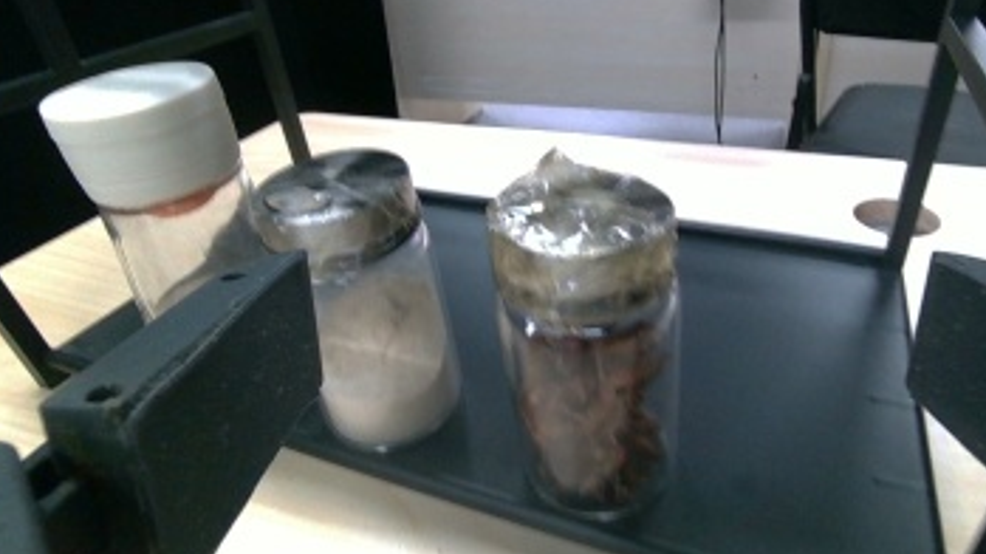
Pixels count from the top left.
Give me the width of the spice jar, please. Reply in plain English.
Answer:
Looks like 6.0cm.
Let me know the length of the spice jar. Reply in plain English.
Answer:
Maybe 13.3cm.
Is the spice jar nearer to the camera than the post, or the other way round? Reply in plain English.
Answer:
The spice jar sits closer.
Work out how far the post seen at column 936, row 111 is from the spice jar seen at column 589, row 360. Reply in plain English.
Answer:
Just about 20.8cm.
